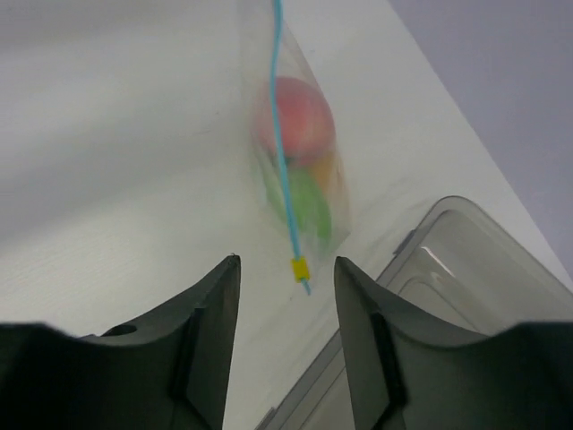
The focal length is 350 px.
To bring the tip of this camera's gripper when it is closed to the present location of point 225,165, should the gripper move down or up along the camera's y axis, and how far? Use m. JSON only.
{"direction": "up", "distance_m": 0.086}

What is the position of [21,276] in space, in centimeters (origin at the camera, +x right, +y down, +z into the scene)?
(-27.1, 5.8, 35.0)

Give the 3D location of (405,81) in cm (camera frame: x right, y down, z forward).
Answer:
(17.8, -21.2, 54.0)

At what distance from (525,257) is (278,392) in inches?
12.20

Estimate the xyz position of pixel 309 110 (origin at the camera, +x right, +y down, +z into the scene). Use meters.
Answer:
(0.027, -0.150, 0.485)

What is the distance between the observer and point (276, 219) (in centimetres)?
42.9

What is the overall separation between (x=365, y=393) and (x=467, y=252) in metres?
0.390

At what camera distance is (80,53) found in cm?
43.3

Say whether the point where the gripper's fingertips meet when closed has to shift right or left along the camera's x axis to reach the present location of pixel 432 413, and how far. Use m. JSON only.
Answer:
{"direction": "right", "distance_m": 0.025}

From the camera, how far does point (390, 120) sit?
0.512 m

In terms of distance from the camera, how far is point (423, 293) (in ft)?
1.456

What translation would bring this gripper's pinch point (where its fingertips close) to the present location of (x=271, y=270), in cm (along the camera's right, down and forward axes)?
(-2.0, 4.1, 26.1)

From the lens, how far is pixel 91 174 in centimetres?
39.4

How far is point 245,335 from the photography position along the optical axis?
383 millimetres

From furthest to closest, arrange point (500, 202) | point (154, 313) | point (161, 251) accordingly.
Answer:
point (500, 202), point (161, 251), point (154, 313)

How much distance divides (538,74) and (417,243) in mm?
275

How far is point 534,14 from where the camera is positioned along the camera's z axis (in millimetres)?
408

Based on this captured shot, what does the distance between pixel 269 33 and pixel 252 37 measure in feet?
0.094

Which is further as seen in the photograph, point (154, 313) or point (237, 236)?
point (237, 236)

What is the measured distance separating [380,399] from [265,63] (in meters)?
0.492

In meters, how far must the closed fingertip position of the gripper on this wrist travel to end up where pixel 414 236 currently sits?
0.250

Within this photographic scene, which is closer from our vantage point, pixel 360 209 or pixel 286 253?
pixel 286 253

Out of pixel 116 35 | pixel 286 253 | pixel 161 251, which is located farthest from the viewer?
pixel 116 35

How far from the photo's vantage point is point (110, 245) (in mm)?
377

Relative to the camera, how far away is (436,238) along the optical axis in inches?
17.31

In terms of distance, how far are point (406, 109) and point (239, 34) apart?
0.268 metres

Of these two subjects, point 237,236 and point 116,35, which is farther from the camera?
point 116,35
